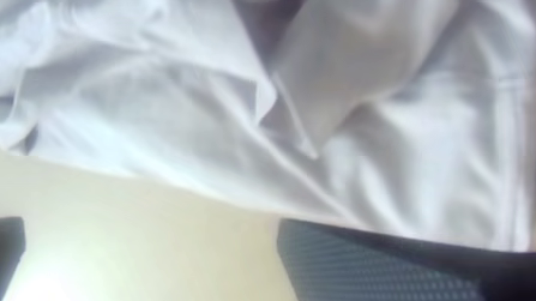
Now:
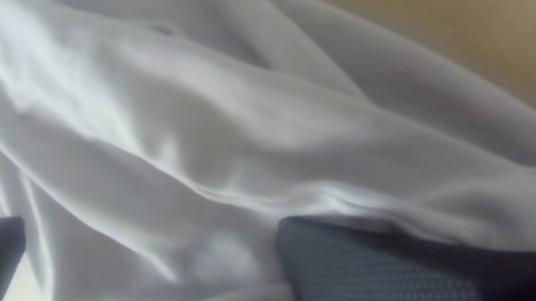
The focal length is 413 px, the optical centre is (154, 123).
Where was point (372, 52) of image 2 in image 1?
out of view
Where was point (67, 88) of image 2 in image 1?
out of view
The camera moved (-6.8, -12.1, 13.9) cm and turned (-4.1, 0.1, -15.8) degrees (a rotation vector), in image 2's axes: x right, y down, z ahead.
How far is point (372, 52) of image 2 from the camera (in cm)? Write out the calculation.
Same point in image 1: out of view, so can't triangulate
Depth ≈ 10.9 cm
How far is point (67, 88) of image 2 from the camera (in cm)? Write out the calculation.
Same point in image 1: out of view, so can't triangulate
Depth ≈ 14.1 cm
